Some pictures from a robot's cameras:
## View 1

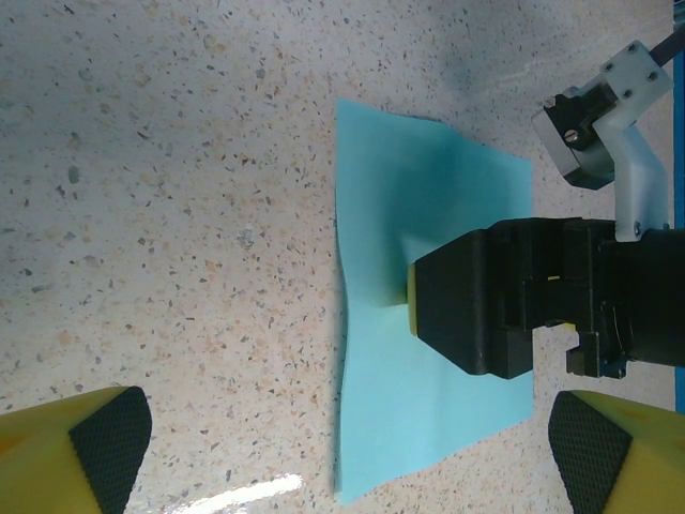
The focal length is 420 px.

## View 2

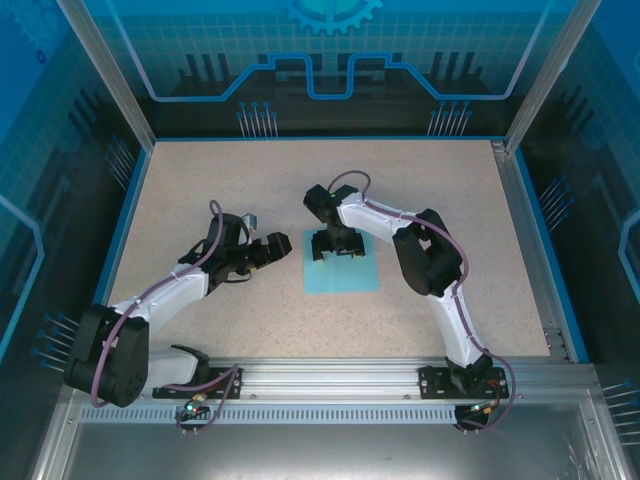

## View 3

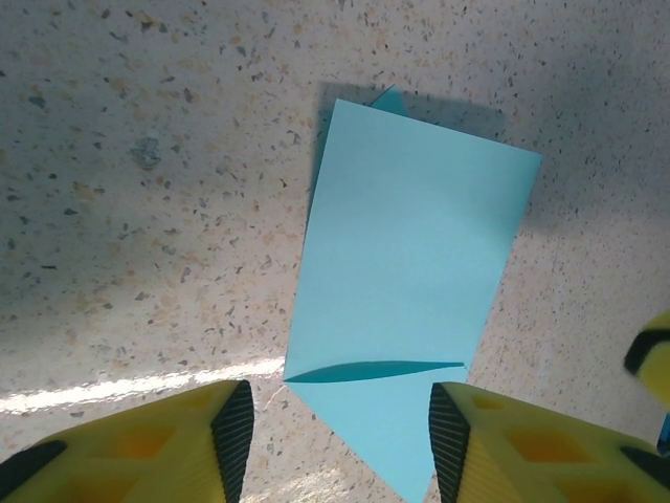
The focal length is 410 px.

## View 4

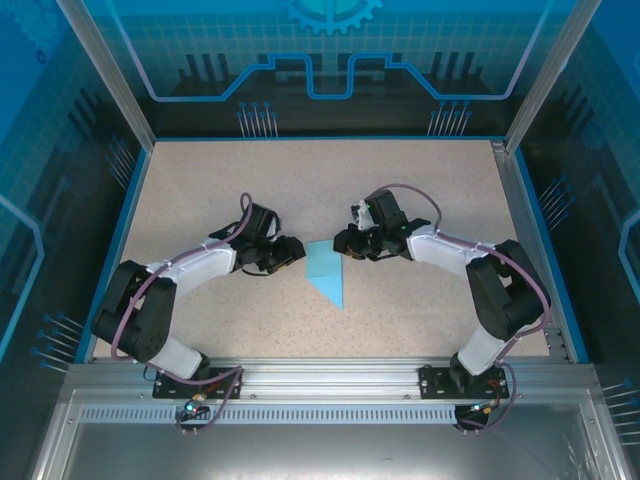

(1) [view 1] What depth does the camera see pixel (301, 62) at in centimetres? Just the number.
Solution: 19.1
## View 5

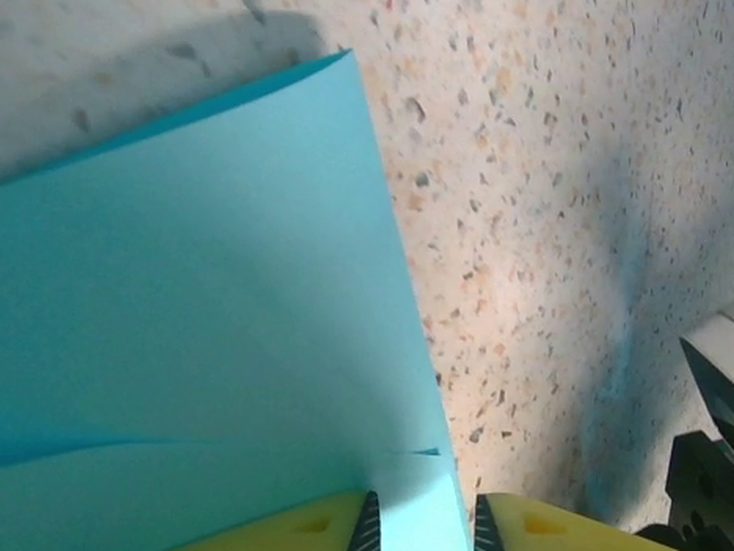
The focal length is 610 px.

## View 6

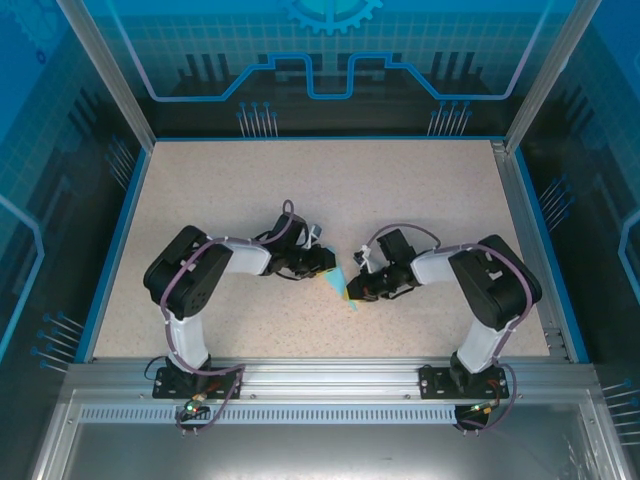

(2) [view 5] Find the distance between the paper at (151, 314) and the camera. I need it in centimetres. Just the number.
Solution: 6.7
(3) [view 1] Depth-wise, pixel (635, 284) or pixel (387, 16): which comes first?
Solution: pixel (635, 284)
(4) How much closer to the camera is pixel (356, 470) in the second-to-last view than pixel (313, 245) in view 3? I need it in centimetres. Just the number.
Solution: 5.4
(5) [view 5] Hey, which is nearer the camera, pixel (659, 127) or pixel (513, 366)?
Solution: pixel (513, 366)
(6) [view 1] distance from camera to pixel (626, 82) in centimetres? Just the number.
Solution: 17.7
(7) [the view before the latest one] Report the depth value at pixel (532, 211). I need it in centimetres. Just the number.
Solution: 11.9
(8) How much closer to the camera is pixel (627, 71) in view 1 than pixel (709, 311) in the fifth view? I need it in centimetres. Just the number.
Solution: 5.1
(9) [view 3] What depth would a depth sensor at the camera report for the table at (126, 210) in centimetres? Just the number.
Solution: 11.1
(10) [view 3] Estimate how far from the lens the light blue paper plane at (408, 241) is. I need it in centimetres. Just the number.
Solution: 16.8
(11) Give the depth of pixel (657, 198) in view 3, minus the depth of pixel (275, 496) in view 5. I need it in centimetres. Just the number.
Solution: 25.6
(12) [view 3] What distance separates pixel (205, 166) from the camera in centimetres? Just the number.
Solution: 12.1
